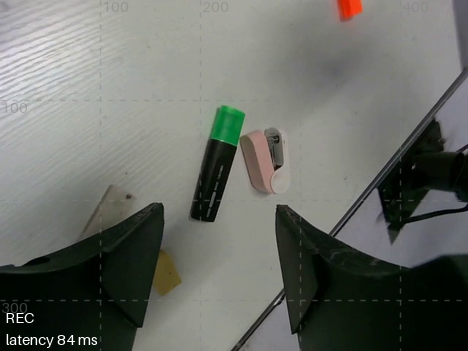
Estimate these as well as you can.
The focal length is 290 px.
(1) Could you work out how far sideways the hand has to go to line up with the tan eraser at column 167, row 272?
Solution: left: 4.7 cm
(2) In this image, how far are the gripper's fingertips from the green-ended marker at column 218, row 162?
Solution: 11.2 cm
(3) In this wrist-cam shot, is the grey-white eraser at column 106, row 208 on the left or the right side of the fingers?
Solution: left
